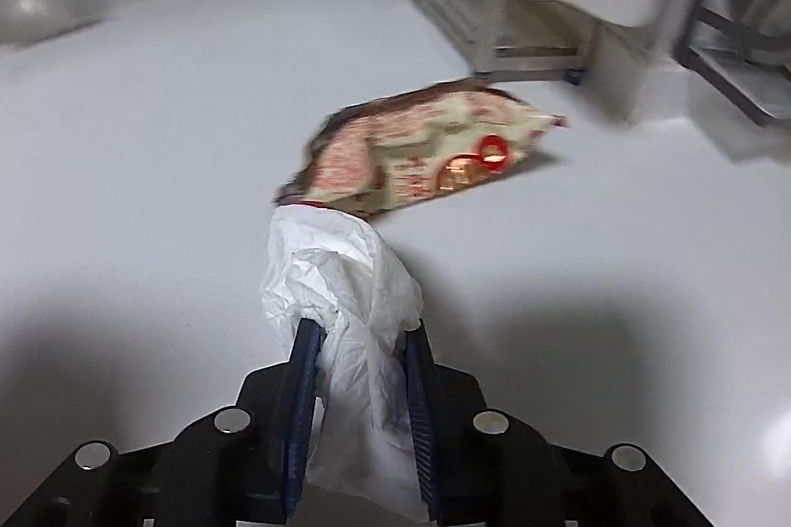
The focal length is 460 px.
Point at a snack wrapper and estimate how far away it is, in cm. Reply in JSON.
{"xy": [424, 157], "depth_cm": 17.9}
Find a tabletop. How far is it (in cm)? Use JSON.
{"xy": [99, 187], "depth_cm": 19.5}
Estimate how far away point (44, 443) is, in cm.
11.6
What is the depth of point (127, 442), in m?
0.121
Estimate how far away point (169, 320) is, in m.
0.151
